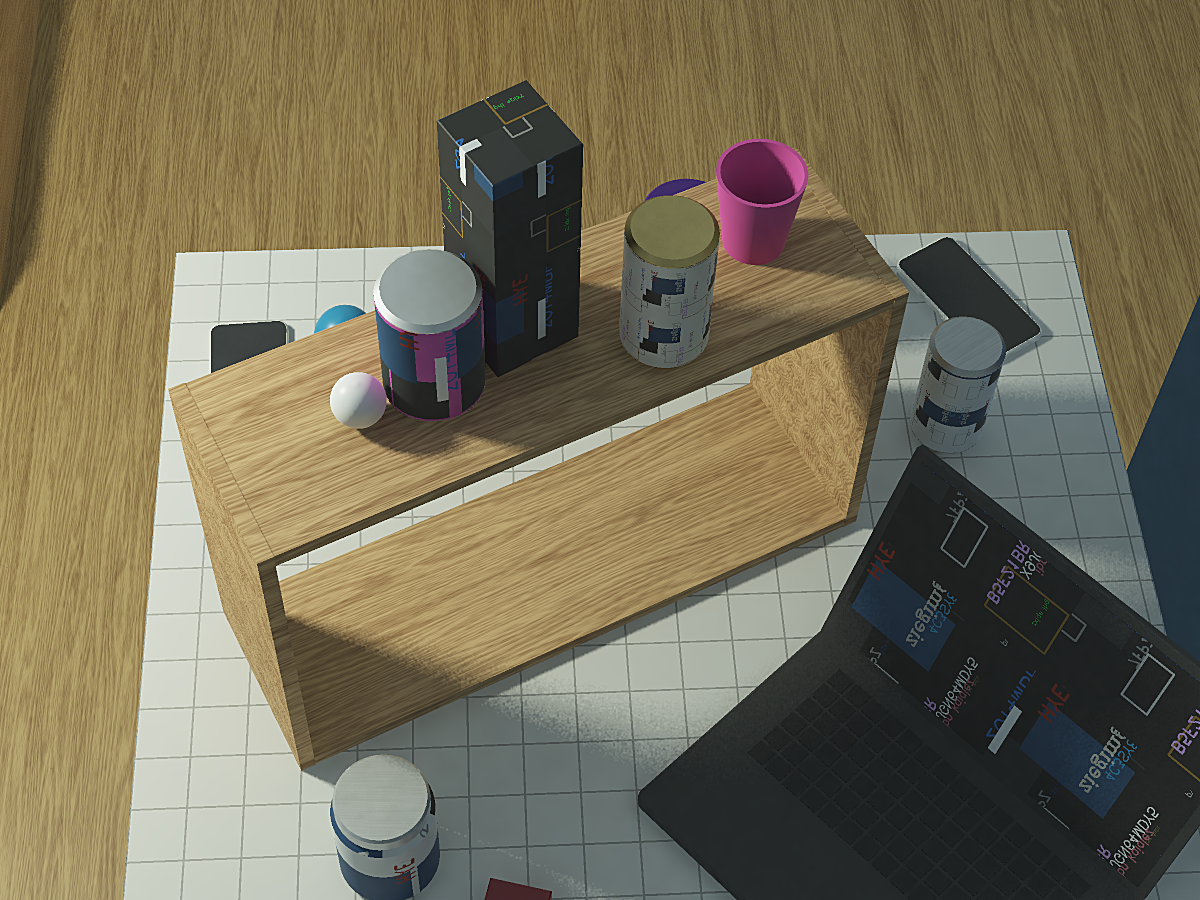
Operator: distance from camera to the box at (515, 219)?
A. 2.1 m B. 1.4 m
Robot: B
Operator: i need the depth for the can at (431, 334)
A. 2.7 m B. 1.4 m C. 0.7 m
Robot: B
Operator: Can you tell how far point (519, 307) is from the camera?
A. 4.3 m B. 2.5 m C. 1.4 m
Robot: C
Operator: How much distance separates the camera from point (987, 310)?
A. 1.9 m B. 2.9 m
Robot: A
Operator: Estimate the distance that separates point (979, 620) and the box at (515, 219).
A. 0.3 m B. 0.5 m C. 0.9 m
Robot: B
